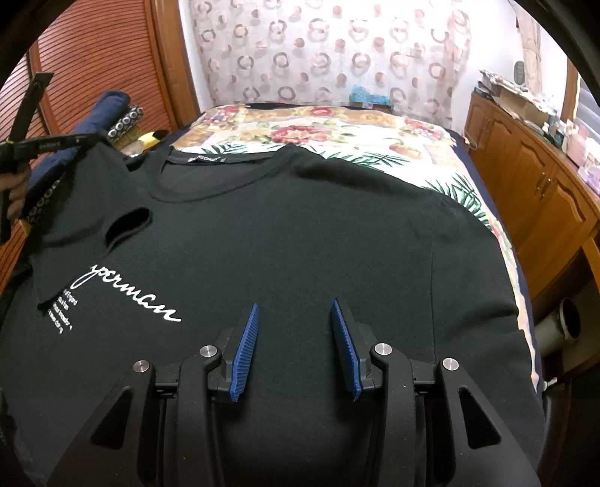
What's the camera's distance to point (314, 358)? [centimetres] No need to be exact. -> approx. 11 centimetres
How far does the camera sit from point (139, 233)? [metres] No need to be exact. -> approx. 0.18 metres
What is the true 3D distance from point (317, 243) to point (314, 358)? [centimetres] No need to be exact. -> approx. 8 centimetres
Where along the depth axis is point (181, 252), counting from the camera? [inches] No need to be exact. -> approx. 6 inches
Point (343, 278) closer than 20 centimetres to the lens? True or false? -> true
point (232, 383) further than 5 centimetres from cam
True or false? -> true
